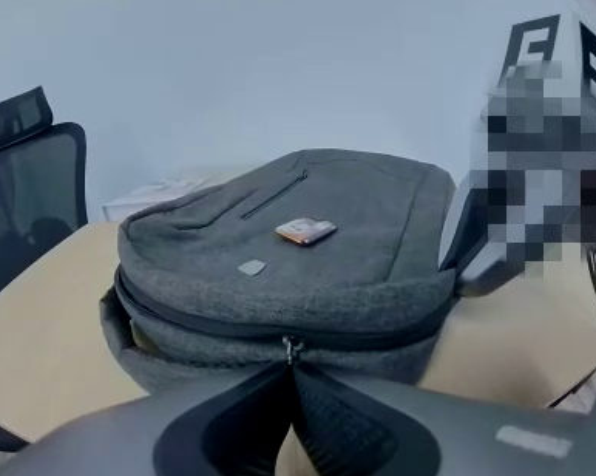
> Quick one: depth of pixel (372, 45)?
approx. 77.4 cm
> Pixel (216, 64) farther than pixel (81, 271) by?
approx. 52.8 cm
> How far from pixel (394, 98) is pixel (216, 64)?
approx. 73.5 cm
